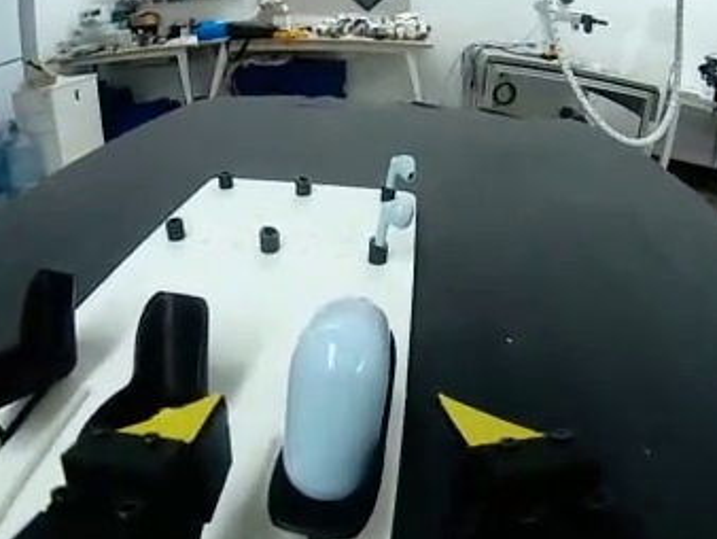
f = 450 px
Prompt: Depth to the surface at (185, 463), please. No need to be exact.
Response: 78 mm

Prompt: Estimate the camera's range to the pale blue rounded earbud case at (338, 383). No need to be exact.
Response: 103 mm

Prompt: Where along the depth axis is the surface at (713, 272), counting from the camera? No need to be exact.
Response: 260 mm

